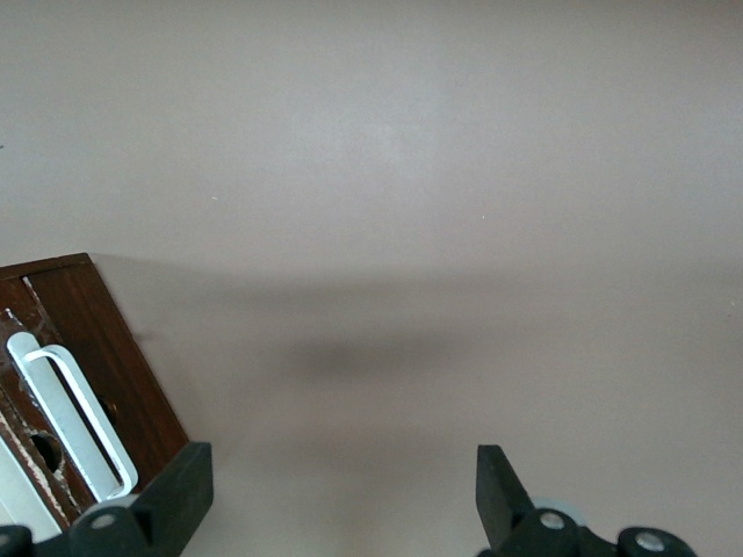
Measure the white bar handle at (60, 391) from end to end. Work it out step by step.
True span ≈ 18.6 cm
Edge pixels: (27, 332), (120, 496)
Span in pixels = √((120 − 27)² + (496 − 332)²) = 189 px
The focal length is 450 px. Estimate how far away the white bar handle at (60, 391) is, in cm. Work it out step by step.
Depth = focal length × true span / span in pixels = 450 × 18.6 / 189 = 44.3 cm
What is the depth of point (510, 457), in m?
0.634
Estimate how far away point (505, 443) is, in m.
0.629
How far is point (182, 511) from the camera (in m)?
0.124
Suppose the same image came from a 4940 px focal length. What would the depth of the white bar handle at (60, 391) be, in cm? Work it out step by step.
Depth = focal length × true span / span in pixels = 4940 × 18.6 / 189 = 486.2 cm
